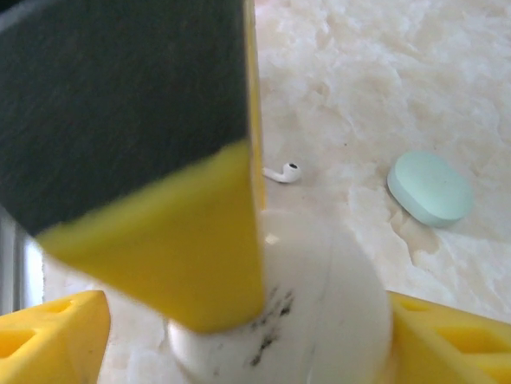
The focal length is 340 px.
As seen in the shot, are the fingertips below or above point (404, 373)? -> above
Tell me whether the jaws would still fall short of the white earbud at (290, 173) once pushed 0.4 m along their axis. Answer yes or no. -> no
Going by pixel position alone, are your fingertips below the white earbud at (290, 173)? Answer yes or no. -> yes
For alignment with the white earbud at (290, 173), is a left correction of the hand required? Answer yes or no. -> no
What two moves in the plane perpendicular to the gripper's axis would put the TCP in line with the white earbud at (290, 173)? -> right: 0.045 m, down: 0.041 m
